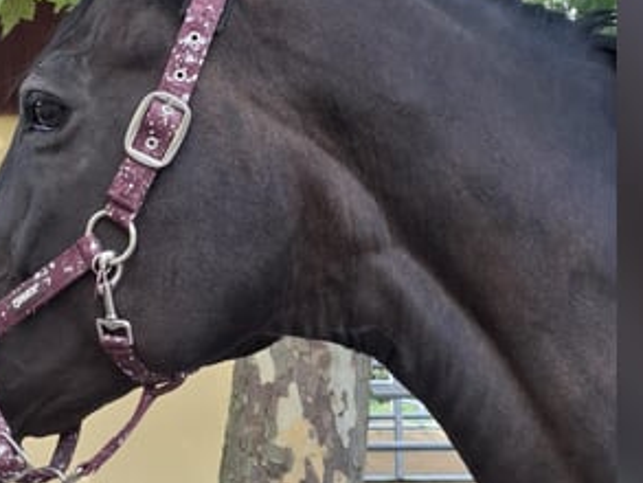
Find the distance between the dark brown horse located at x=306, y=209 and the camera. ~1.64 meters
